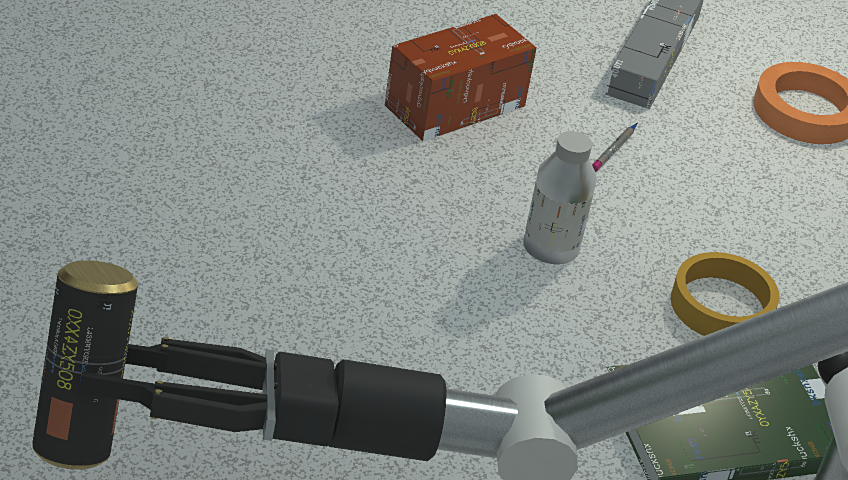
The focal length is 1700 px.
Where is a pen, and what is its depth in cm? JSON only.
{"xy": [613, 147], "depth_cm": 165.5}
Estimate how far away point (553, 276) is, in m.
1.51
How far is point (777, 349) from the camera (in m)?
1.13
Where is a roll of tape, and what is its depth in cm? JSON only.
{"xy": [796, 118], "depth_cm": 170.3}
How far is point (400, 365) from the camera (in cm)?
140.3
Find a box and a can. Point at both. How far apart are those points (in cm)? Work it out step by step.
Box: pixel (459, 76), depth ≈ 161.1 cm
Can: pixel (77, 350), depth ≈ 111.9 cm
Gap in the image plane ≈ 34.6 cm
Depth gap = 161.1 − 111.9 = 49.2 cm
Distance = √(gap in the image plane² + depth gap²) = √(34.6² + 49.2²) = 60.1 cm
